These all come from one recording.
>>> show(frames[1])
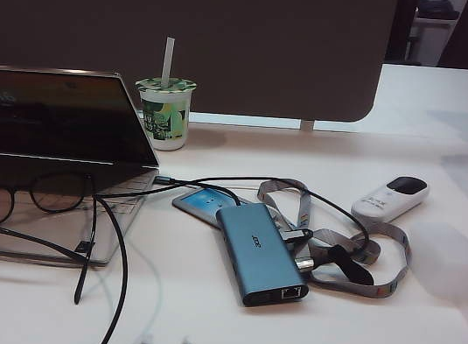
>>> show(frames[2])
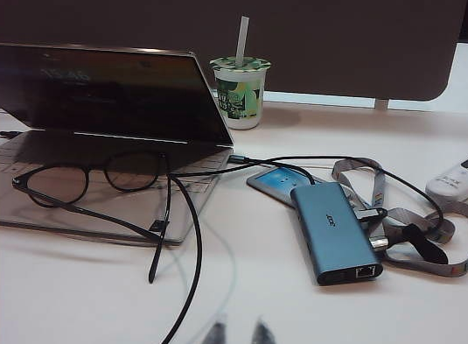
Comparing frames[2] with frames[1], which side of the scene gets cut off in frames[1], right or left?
left

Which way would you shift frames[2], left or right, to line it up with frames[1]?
left

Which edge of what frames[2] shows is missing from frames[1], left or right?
left

